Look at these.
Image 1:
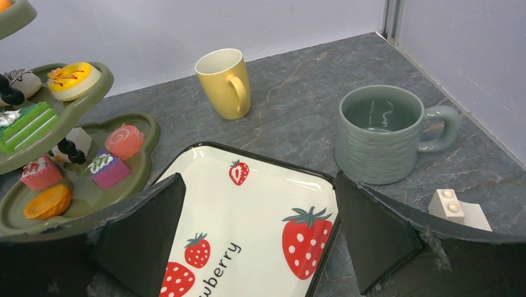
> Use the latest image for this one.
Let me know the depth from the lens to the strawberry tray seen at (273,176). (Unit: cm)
37.0
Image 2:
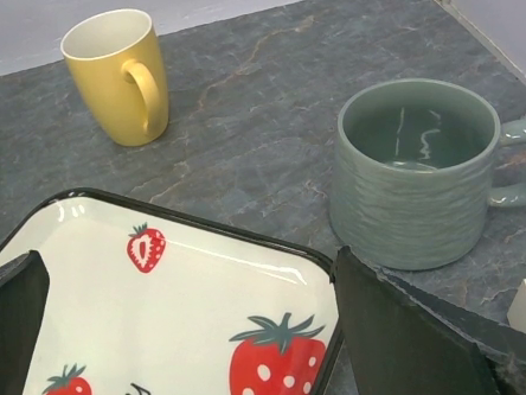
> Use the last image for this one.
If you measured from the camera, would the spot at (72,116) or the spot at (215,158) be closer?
spot at (215,158)
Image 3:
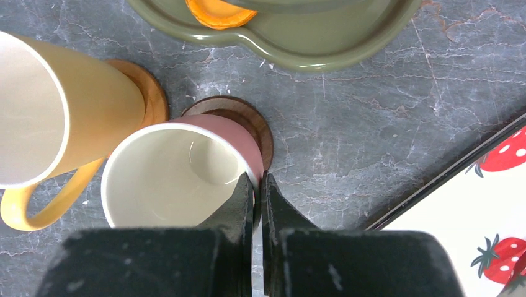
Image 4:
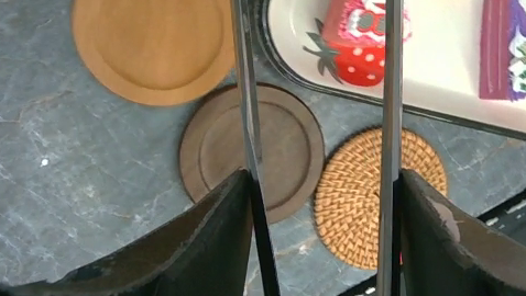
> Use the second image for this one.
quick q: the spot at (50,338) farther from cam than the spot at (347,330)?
Yes.
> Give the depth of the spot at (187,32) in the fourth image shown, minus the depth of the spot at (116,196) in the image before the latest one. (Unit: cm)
13.5
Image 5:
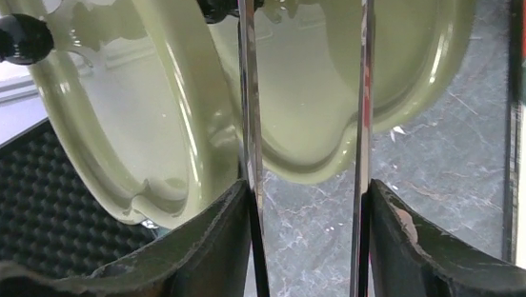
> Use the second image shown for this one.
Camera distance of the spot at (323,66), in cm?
52.1
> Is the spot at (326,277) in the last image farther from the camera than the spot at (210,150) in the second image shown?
No.
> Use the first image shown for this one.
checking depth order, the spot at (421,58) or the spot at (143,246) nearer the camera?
spot at (143,246)
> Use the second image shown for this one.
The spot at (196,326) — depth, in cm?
32.9
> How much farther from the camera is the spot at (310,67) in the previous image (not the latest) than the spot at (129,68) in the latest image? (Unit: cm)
9.1
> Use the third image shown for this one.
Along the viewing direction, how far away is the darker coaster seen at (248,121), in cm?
22.9
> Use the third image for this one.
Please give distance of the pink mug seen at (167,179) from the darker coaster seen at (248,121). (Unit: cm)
8.4
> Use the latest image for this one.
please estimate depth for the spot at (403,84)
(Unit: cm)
21.5
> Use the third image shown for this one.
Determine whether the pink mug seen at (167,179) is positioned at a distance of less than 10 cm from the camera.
No.
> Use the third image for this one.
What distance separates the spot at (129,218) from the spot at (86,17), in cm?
18.9
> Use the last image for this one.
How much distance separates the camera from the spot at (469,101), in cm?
19.7
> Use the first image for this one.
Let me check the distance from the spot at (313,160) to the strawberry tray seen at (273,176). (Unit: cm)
6.2
